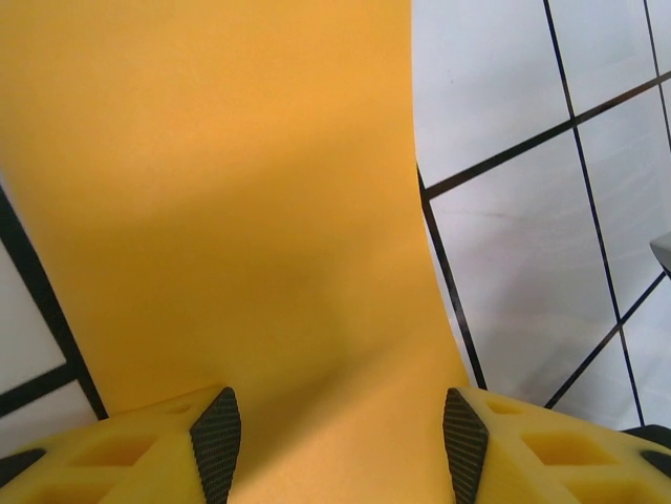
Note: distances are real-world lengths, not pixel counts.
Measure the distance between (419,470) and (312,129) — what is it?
0.348 feet

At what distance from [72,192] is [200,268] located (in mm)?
29

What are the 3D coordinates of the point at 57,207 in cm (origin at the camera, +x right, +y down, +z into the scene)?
(-5.2, -0.9, 7.8)

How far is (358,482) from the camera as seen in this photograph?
0.115 m

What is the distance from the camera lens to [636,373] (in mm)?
210

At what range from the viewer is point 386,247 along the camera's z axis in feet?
0.398

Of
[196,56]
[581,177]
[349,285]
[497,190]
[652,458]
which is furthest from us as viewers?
[581,177]

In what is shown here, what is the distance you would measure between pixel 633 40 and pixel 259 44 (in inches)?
8.52

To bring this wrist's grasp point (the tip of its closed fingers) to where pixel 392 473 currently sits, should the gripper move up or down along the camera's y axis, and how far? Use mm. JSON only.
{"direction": "down", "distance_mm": 30}

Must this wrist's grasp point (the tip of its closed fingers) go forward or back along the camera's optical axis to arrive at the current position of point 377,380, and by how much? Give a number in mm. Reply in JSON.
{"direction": "forward", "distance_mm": 25}

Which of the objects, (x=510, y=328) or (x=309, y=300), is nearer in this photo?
(x=309, y=300)

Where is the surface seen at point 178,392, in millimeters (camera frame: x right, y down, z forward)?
(-34, 30, 90)

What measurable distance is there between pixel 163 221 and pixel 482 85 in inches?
4.70

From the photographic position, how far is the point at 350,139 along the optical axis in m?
0.115

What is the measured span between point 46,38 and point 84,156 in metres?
0.022

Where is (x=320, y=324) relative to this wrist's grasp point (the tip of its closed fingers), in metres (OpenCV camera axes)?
(-0.005, -0.016, 0.015)

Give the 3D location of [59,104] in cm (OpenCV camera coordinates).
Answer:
(-5.2, -2.9, 7.8)

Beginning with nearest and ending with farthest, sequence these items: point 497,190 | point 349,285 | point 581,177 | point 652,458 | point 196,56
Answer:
1. point 652,458
2. point 196,56
3. point 349,285
4. point 497,190
5. point 581,177

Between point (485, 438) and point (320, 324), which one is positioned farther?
point (320, 324)

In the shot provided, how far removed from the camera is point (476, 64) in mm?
145

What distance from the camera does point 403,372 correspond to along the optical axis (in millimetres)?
124

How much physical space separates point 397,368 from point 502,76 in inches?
4.46

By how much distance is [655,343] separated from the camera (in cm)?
22.2

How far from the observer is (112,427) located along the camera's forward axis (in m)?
0.071

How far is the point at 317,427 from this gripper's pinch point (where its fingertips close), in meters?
0.019

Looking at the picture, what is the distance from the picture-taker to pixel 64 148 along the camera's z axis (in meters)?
0.079

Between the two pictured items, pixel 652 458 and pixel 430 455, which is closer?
pixel 652 458
